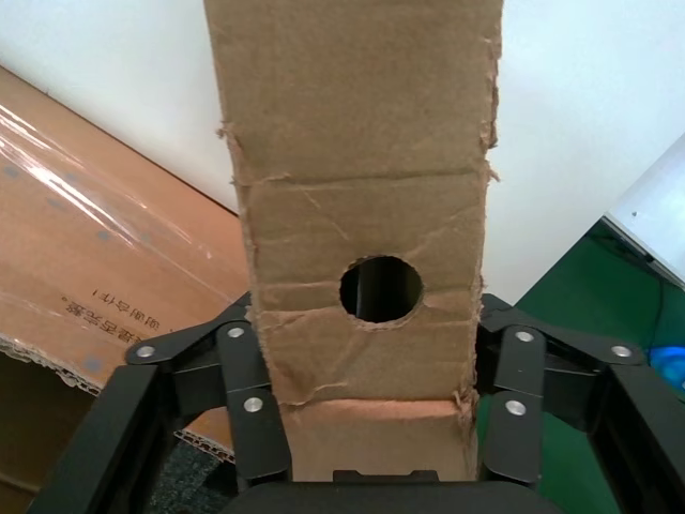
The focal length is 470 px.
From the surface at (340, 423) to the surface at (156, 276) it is 143 millimeters.
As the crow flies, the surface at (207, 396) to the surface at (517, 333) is 82 millimeters.
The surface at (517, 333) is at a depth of 123 millimeters.
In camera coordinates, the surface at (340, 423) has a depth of 110 millimeters.
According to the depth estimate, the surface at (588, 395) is 117 millimeters from the camera.
